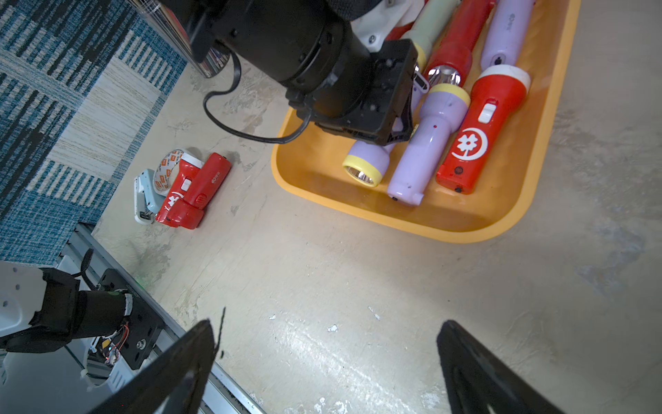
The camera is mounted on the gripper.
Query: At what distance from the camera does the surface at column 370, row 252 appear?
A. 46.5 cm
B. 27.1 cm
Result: B.
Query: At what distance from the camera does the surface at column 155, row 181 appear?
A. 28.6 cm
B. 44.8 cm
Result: B.
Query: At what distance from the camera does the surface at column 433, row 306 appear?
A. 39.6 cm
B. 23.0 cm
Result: B.
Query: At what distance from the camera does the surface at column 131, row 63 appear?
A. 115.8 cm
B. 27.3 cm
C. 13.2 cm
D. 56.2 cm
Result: D.
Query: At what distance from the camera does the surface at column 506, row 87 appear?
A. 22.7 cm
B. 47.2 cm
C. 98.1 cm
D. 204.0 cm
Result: A.
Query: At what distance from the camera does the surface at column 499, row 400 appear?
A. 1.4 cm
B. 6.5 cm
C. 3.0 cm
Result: B.
